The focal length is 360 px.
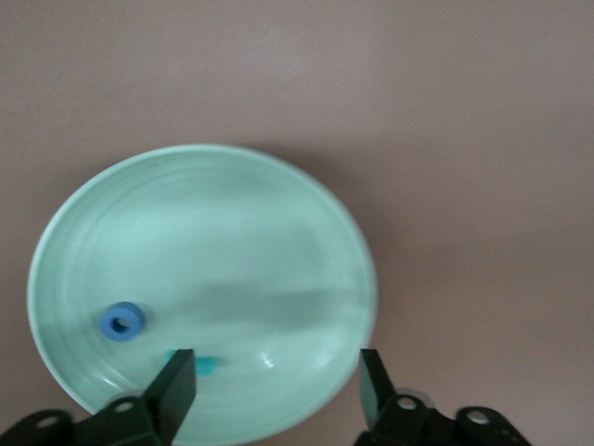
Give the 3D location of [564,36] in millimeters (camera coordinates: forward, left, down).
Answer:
(224, -166, -119)

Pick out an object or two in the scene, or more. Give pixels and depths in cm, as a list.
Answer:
- green plate (200, 213): 21.7 cm

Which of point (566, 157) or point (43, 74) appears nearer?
point (43, 74)

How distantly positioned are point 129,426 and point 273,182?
0.141 meters

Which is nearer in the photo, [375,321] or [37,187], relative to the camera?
[37,187]

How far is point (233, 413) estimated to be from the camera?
25.0 centimetres

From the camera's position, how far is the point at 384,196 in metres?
0.237

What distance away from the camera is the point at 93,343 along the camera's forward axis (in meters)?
0.223

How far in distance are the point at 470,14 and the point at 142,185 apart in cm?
21.7

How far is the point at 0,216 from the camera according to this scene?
0.680 ft

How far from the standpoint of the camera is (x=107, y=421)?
0.104 m

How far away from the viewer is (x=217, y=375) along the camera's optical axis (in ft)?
0.822

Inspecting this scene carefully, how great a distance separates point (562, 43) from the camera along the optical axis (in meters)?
0.225

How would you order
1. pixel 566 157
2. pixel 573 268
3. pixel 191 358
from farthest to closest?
pixel 573 268, pixel 566 157, pixel 191 358

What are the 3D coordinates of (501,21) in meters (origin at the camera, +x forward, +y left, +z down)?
(0.216, -0.122, -0.124)

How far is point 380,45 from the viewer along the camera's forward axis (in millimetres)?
211

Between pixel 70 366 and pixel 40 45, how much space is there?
18.0 cm

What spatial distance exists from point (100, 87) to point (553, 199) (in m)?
0.302
